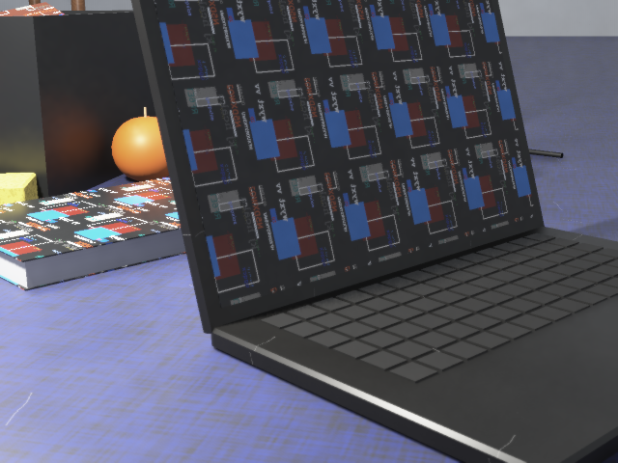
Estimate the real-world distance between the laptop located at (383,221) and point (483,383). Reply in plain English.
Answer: Roughly 18.3 cm.
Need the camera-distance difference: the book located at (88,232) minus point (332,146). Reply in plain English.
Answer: by 9.3 cm
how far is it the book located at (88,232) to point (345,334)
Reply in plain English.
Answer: About 25.6 cm, straight-line.
